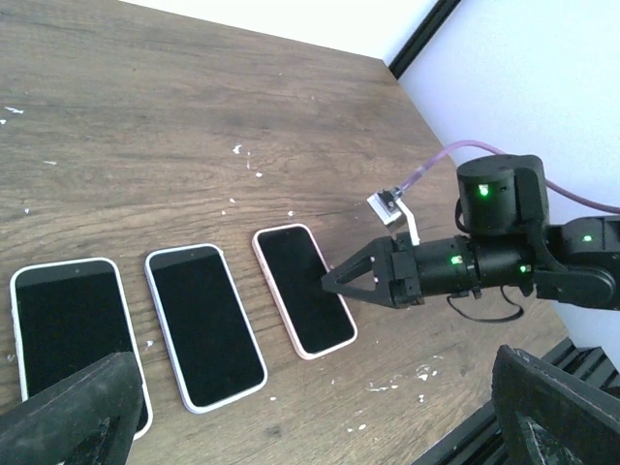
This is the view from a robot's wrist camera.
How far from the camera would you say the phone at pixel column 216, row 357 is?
It's about 0.331 m away.

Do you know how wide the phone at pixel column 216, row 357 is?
Around 0.075 m across.

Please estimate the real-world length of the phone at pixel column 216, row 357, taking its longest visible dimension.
around 0.152 m

